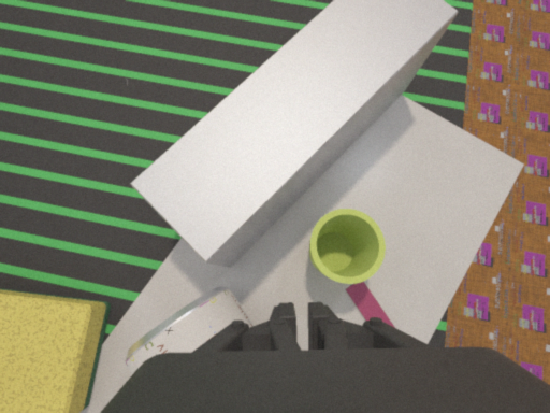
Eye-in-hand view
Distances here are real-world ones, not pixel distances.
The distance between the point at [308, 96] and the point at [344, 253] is 125 mm.
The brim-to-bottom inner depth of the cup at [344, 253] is 52 mm.
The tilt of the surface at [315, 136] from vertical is 90°.
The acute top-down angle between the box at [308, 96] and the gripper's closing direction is 45°.
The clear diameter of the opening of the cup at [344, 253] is 39 mm.
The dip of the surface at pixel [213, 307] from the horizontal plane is 48°.
